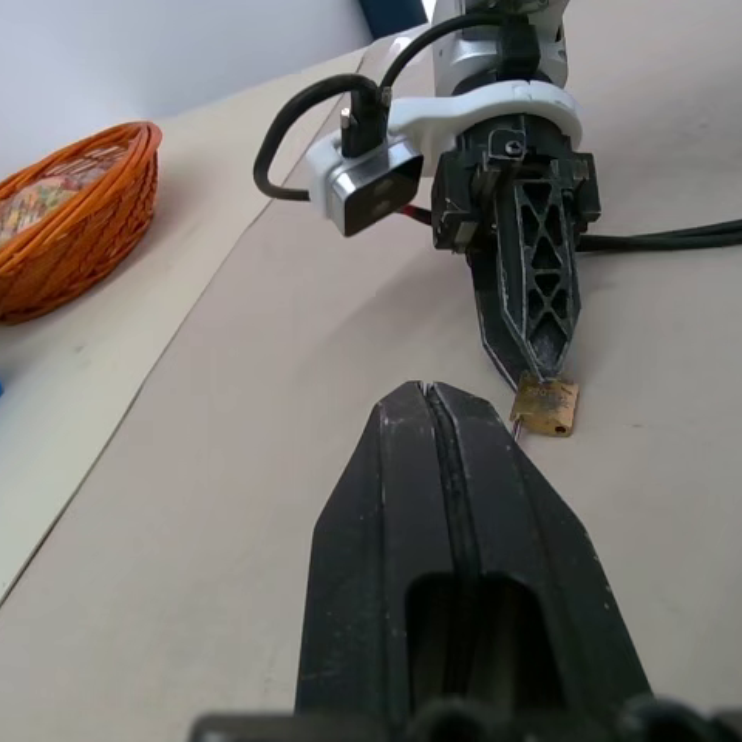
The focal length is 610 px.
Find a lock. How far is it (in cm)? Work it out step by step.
Location: (549, 405)
Opposite edges: (514, 402), (573, 413)
Size in the image = √((573 − 514)² + (413 − 402)²) = 60 px
Physical size ≈ 2.2 cm
Distance = focal length × physical size ÷ size in the image = 610 × 2.2 ÷ 60 = 22.4 cm
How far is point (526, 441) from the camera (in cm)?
22.3
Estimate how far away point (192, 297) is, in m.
0.420
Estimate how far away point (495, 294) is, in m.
0.252
